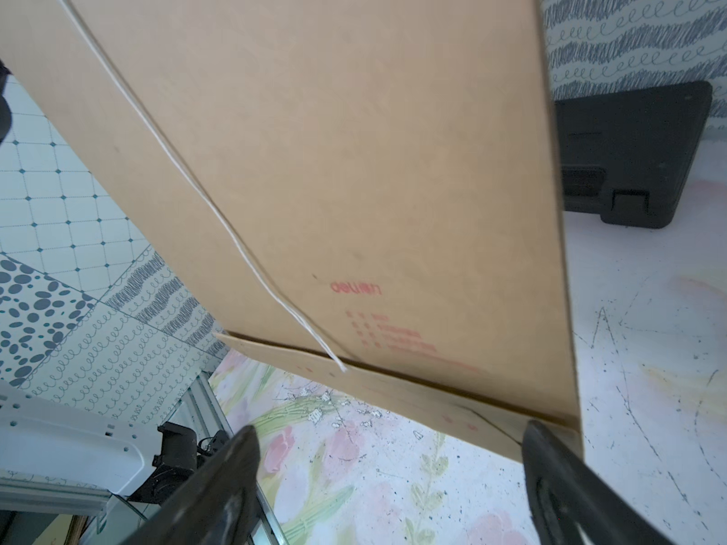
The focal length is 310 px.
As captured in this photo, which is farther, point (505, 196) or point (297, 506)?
point (297, 506)

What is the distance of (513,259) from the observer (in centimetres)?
7.1

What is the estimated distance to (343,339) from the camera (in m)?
0.150

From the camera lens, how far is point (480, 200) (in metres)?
0.067

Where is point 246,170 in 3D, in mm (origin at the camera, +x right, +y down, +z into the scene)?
(-42, -34, 112)

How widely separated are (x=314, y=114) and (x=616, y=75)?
21.63 inches

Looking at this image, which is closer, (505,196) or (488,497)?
(505,196)

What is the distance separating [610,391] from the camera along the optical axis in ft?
0.987

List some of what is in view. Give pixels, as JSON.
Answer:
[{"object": "thin white string", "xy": [241, 246]}]

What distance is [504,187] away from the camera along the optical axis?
0.062m

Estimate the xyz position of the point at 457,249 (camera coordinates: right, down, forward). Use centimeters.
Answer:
(2.5, -0.6, 7.9)

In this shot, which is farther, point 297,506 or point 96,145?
point 297,506

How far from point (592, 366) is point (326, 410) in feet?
1.228

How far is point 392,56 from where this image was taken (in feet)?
0.194

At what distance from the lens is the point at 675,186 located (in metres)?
0.309

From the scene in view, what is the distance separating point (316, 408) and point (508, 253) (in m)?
0.503

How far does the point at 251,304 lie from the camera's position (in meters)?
0.190

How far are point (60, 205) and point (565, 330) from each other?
0.761m
